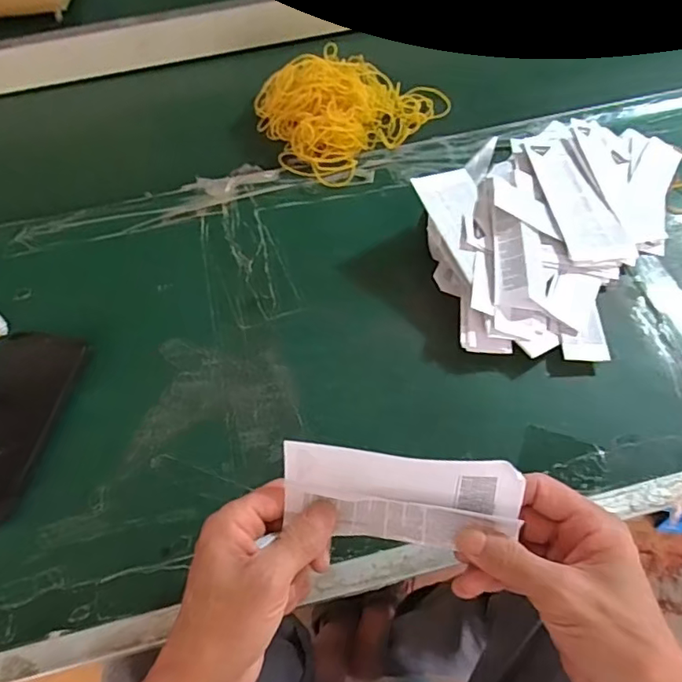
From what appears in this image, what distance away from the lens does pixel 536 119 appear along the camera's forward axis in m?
0.59

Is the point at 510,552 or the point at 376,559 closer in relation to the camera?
the point at 510,552

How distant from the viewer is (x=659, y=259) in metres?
0.50

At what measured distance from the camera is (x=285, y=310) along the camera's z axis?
487 mm

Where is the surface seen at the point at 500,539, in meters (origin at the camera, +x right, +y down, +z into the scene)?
(0.092, 0.115, 0.310)

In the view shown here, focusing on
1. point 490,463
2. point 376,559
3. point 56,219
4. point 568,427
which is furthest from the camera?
point 56,219

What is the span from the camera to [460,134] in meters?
0.59

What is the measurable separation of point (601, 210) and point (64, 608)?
0.54 metres

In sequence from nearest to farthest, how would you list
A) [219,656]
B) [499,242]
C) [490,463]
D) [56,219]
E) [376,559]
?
1. [219,656]
2. [490,463]
3. [376,559]
4. [499,242]
5. [56,219]

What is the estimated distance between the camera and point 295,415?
0.44 meters

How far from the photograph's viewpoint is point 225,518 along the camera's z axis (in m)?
0.32

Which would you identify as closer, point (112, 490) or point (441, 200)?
point (112, 490)

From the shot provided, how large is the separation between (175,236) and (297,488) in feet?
1.04

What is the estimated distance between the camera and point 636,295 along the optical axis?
47.5 cm

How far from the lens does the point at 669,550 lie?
1.06 meters

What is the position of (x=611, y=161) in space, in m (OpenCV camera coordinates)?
(0.270, -0.179, 0.535)

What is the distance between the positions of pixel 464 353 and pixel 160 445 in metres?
0.26

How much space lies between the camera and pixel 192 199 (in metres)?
0.56

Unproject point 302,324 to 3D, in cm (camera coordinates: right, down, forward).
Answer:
(-3.4, -1.4, 47.8)

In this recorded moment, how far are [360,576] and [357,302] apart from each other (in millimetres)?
229

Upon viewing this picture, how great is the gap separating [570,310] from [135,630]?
0.41m

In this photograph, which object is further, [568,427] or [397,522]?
[568,427]

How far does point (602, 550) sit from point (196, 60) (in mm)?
710
